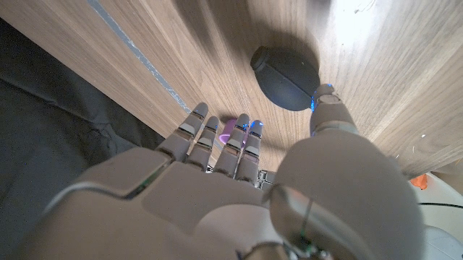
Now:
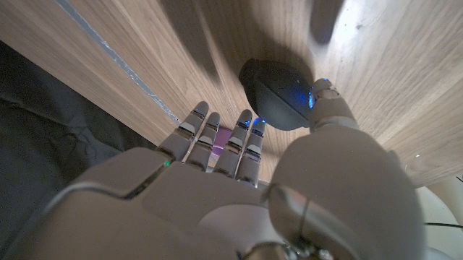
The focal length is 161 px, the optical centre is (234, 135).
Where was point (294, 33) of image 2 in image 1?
[298, 21]
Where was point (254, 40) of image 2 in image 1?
[263, 30]
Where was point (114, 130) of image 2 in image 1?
[132, 126]
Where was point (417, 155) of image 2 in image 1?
[423, 135]
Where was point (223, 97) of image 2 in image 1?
[235, 86]
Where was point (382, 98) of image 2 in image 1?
[383, 78]
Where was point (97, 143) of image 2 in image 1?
[118, 138]
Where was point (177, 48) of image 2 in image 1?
[195, 43]
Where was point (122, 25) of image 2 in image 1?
[148, 25]
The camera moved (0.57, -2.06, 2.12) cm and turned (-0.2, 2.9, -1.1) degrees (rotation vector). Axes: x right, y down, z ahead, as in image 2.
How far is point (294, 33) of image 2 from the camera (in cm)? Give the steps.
Match in image 1: (298, 21)
Lens distortion: small, but non-square pixels can throw off triangulation
Estimated depth ≈ 12.9 cm
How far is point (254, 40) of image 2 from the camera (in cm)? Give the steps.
Match in image 1: (263, 30)
Lens distortion: small, but non-square pixels can throw off triangulation
Estimated depth ≈ 14.4 cm
